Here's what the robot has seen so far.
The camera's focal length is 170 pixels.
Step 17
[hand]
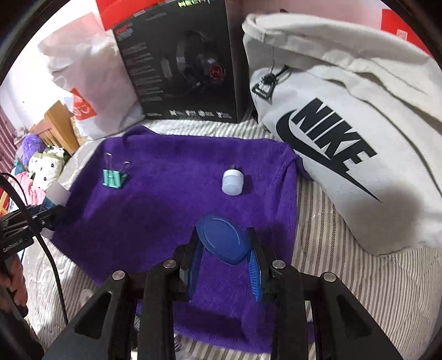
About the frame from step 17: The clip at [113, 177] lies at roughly 0.221 metres from the camera.
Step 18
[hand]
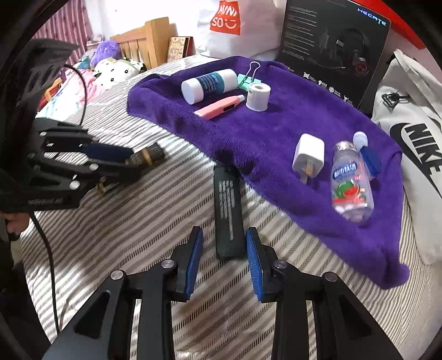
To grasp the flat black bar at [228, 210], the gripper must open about 0.021 metres.
